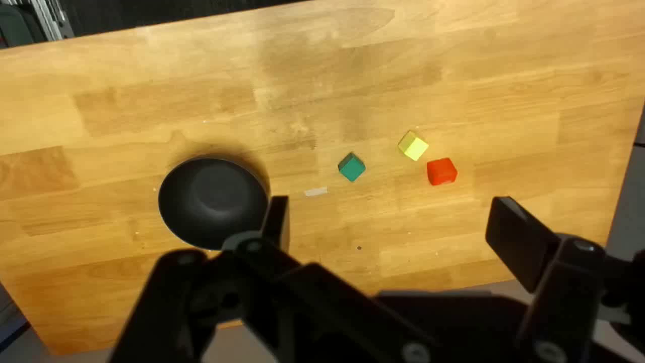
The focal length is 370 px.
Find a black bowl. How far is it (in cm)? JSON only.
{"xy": [213, 199], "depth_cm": 63.5}
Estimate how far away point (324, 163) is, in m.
0.62
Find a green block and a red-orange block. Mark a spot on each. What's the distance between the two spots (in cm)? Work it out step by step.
Green block: pixel (350, 167), depth ≈ 62.4 cm
Red-orange block: pixel (442, 172), depth ≈ 64.0 cm
Gap in the image plane ≈ 16.0 cm
Depth gap = 64.0 − 62.4 = 1.6 cm
Distance = √(gap in the image plane² + depth gap²) = √(16.0² + 1.6²) = 16.1 cm
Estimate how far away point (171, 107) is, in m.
0.56
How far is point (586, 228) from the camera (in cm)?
73.5
